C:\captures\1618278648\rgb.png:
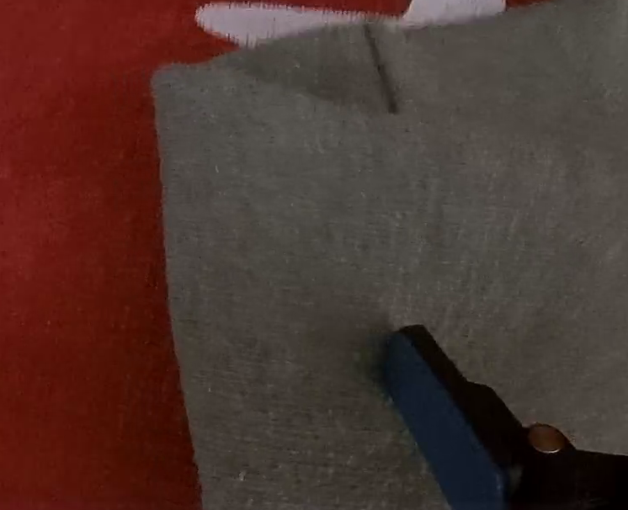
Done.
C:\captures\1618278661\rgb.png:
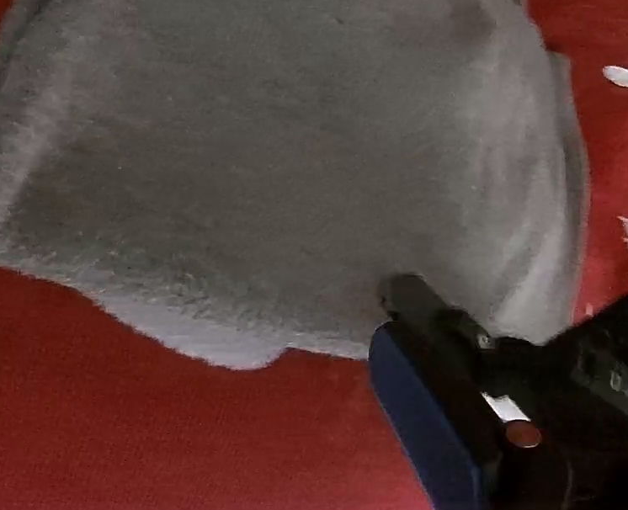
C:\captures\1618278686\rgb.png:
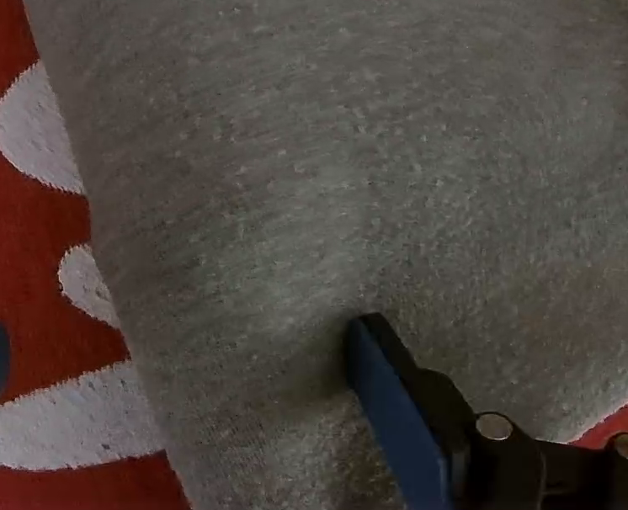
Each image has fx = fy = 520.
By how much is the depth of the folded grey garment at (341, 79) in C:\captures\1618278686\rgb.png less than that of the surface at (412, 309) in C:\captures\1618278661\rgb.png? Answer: 6.7 cm
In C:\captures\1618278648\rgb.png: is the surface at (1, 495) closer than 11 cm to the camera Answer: no
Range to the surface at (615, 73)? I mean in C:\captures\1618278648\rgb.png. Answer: 18.2 cm
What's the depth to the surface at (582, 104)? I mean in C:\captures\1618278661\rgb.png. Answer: 41.8 cm
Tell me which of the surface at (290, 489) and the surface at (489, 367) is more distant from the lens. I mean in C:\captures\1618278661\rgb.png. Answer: the surface at (290, 489)
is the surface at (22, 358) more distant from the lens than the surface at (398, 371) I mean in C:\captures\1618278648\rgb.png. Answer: yes
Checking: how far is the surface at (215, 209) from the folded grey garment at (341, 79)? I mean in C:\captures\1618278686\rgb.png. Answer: 4.5 cm
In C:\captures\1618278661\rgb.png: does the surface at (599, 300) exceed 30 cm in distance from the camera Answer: yes
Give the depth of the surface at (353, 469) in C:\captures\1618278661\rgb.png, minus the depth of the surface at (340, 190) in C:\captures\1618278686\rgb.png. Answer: 14.7 cm
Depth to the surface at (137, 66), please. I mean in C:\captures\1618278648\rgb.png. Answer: 19.0 cm
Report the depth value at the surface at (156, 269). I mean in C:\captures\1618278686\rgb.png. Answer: 11.1 cm
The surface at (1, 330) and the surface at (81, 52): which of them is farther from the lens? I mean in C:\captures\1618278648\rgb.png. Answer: the surface at (81, 52)
